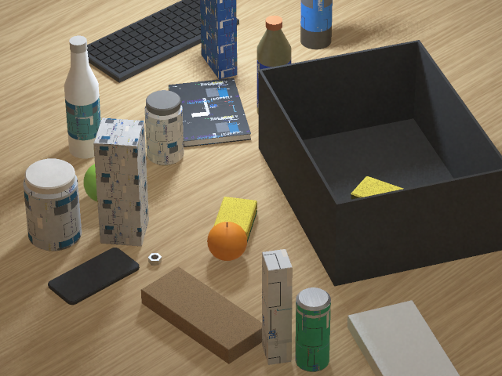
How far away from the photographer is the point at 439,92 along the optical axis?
337.2 centimetres

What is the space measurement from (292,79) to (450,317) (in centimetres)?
55.1

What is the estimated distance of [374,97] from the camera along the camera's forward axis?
11.399 ft

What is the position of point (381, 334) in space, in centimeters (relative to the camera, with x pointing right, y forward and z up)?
(20.4, 303.2, -22.9)

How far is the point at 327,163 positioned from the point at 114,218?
427 millimetres

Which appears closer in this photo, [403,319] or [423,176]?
[403,319]

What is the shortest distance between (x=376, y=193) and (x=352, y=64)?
10.11 inches

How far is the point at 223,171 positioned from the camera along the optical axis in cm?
341.2

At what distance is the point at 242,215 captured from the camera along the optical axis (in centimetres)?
327.3

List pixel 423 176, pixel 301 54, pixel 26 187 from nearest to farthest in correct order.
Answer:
pixel 26 187 → pixel 423 176 → pixel 301 54

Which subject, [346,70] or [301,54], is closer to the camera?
[346,70]

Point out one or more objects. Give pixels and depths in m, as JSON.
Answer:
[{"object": "box", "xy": [203, 314], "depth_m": 3.065}]

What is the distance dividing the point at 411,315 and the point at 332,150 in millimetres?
486

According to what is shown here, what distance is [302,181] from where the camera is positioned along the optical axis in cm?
322.9

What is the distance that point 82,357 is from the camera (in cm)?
303.3

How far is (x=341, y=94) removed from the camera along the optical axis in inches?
135.70

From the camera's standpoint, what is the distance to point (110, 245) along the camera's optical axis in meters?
3.25

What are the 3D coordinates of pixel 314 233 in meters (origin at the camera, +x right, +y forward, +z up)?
(0.105, 3.220, -0.075)
